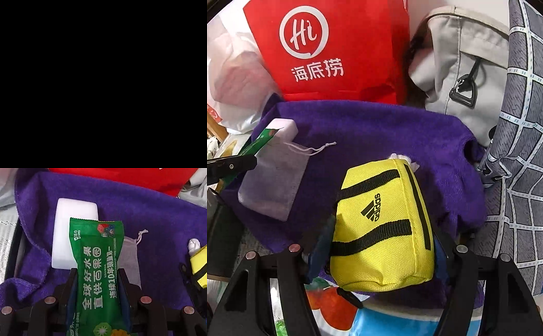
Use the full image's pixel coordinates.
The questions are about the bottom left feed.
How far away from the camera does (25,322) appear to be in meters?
0.067

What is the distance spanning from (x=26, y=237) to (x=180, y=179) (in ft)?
0.778

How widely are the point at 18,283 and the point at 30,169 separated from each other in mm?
147

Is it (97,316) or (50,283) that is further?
(50,283)

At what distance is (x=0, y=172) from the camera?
12.1 centimetres

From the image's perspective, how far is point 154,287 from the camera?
0.607 feet

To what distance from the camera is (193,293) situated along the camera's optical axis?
175mm

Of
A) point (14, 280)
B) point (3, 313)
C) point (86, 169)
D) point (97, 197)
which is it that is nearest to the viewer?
point (3, 313)

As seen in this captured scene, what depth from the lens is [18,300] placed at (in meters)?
0.124

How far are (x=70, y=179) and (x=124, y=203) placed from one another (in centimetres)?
8.9

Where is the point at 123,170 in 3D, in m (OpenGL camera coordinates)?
(0.029, 0.111, -0.177)

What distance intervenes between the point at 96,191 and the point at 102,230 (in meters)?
0.088

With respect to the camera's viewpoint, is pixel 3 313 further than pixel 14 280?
No

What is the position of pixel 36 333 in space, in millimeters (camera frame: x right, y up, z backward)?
(-30, -39, -54)

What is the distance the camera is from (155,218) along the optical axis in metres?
0.226

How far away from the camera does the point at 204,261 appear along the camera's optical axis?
175mm

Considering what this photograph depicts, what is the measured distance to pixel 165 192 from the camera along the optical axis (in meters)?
0.216
